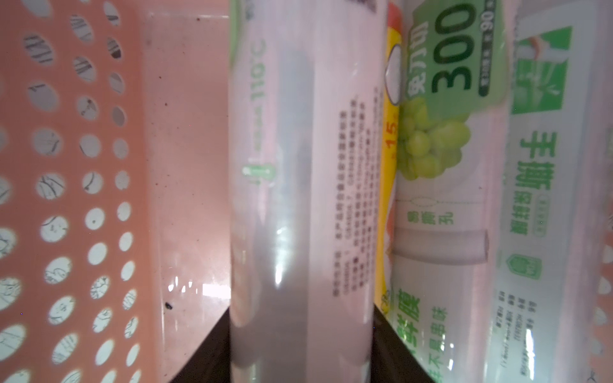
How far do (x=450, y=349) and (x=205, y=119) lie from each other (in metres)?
0.164

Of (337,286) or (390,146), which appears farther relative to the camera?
(390,146)

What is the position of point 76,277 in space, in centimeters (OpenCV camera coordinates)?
(-9.0, 3.4, 8.6)

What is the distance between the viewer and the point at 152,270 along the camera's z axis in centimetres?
13.1

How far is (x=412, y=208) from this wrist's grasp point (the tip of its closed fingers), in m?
0.066

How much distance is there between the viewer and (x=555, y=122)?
0.299 feet

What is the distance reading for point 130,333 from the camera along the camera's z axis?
115 millimetres

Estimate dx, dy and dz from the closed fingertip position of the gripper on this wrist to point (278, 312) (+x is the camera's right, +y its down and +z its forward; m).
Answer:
(-0.006, -0.020, -0.038)

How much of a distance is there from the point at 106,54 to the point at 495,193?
180mm

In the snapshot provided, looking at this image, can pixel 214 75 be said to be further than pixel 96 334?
Yes

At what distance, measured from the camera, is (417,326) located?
100 millimetres

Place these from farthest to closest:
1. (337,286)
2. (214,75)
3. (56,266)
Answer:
(214,75), (56,266), (337,286)

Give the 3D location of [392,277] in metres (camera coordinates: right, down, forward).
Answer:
(0.046, 0.042, 0.108)

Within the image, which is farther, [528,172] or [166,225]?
[166,225]

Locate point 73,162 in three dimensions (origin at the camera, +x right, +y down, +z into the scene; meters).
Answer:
(-0.090, -0.009, 0.085)

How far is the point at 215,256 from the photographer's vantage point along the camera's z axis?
0.135m

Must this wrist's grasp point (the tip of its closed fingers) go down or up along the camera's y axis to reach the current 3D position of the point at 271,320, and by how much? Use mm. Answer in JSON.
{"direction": "up", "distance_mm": 18}

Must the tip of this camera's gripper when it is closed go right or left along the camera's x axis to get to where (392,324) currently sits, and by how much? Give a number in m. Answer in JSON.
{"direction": "right", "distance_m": 0.047}

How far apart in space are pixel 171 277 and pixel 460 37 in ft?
0.618

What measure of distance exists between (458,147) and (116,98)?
15.6cm

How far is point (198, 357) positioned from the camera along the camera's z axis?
0.211 feet

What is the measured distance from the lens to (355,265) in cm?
6.0

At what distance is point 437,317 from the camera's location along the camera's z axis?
0.312ft

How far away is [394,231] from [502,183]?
0.158ft

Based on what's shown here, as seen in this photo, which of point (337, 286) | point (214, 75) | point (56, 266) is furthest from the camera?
point (214, 75)

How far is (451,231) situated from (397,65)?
0.070 meters

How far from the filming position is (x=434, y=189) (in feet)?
0.304
